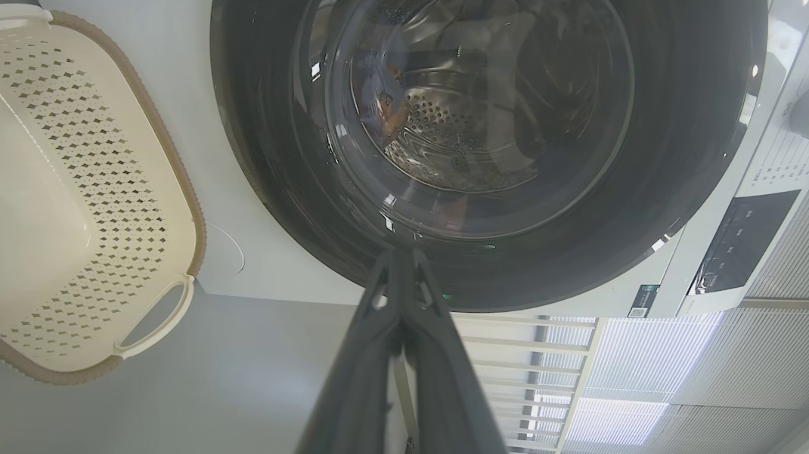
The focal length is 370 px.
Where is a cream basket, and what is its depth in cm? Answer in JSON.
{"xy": [67, 222], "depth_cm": 42.4}
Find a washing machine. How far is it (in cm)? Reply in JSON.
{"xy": [528, 103], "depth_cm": 38.1}
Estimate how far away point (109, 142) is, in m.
0.396
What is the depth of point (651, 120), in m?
0.328
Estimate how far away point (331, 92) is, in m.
0.369
